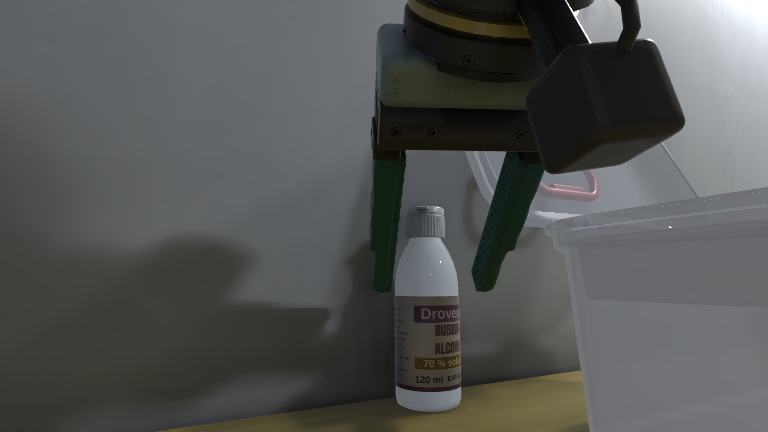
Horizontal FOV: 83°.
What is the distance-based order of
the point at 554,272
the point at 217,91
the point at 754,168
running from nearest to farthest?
the point at 217,91, the point at 554,272, the point at 754,168

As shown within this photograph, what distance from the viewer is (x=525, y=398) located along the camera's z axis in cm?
28.7

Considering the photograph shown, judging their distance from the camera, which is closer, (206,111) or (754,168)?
(206,111)

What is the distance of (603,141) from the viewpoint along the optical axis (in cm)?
9.2

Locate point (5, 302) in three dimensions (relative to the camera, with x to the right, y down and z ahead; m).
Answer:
(-0.186, 0.043, 0.213)

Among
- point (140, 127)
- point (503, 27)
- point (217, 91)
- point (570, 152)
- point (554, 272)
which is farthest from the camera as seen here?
point (554, 272)

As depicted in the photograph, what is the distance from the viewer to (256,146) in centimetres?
28.0

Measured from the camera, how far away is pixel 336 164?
30.4 cm

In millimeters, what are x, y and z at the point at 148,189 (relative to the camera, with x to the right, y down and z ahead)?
(-135, -15, 249)

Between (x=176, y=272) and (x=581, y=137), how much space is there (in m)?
0.230

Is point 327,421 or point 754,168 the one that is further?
point 754,168

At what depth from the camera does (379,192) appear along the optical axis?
20.9 centimetres

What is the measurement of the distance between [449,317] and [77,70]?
25.6 cm

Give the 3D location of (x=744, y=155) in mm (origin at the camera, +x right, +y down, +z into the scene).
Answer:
(480, -81, 577)

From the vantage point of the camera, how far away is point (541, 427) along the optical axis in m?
0.231

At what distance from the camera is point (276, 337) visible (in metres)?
0.270

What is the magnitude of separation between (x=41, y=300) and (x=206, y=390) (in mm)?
96

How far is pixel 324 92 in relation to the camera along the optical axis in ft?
1.009

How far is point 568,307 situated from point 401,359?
0.646 feet

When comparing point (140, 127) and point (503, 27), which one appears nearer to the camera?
point (503, 27)

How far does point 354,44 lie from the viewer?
1.063ft

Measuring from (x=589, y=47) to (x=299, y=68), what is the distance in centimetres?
24.0
